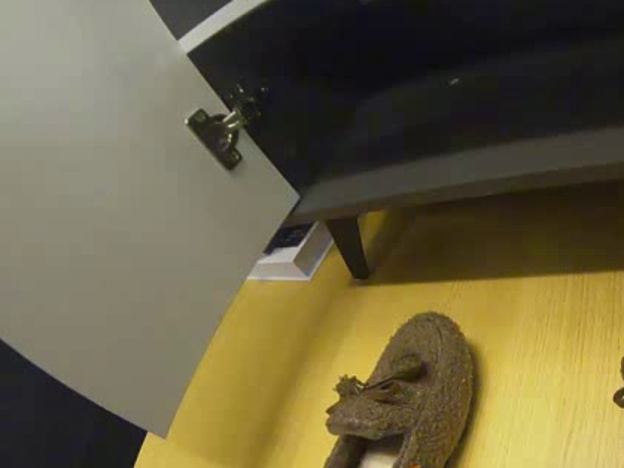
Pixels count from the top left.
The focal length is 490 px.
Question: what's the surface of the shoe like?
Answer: nubbly and fuzzy

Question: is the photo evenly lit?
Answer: no, some parts are well lit but others are very dark.

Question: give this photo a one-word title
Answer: slipper

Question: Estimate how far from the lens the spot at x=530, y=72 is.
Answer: approx. 15.4 inches

